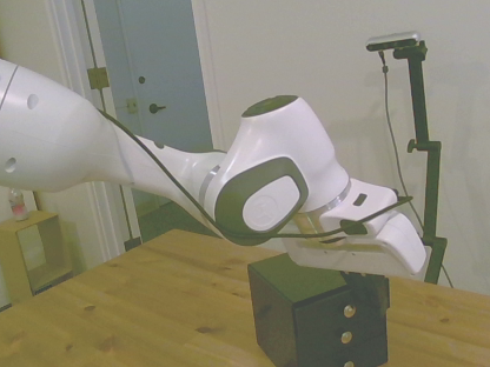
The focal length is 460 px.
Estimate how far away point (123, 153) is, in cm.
53.2
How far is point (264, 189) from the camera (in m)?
0.486
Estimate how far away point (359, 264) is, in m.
0.590
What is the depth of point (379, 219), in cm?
51.4
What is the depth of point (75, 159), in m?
0.420
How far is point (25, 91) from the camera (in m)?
0.390
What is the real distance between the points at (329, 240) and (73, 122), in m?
0.330
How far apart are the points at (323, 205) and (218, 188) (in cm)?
13.0
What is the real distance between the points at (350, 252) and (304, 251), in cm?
8.0
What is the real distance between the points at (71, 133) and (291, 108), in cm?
23.0
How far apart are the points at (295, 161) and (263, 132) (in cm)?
4.8
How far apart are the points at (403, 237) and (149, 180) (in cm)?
30.3
